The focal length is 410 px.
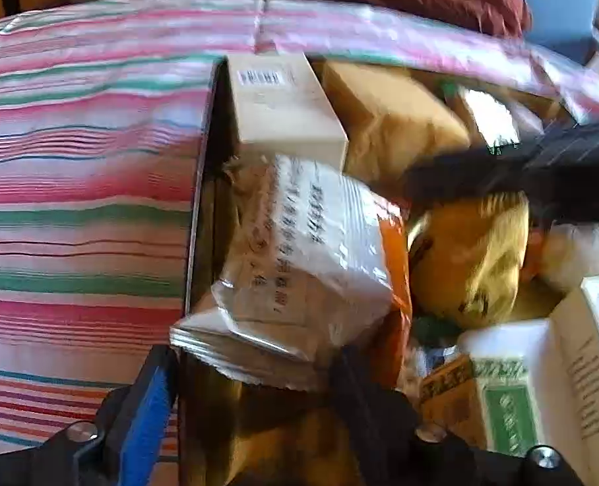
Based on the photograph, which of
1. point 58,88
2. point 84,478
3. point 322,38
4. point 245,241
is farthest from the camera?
point 322,38

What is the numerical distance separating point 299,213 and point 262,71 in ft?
0.408

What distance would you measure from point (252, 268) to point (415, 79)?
19.9 cm

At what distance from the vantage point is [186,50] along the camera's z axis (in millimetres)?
320

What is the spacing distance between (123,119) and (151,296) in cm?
14.5

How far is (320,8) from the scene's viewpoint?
16.27 inches

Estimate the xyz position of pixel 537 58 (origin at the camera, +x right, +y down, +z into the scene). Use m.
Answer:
(0.303, -0.227, 0.406)

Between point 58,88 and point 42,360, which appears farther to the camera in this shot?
point 58,88

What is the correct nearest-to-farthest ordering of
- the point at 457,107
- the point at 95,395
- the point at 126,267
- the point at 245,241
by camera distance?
the point at 245,241
the point at 95,395
the point at 126,267
the point at 457,107

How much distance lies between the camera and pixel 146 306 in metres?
0.173

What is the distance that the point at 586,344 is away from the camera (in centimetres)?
14.0

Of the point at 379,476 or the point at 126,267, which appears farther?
the point at 126,267

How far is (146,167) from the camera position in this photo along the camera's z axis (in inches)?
8.90

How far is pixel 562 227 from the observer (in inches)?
7.51

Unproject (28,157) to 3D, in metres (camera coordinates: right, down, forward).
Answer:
(-0.177, -0.058, 0.220)

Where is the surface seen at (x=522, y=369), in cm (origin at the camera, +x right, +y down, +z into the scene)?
(7.1, 3.9, 11.0)

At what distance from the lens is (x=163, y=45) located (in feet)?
1.061

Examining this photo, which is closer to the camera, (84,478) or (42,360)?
(84,478)

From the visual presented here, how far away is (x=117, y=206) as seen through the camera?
20.6cm

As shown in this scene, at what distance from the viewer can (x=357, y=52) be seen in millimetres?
342

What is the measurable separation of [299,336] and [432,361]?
0.068 m

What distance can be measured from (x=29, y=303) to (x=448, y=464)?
18.6cm

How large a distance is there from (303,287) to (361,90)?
5.00 inches
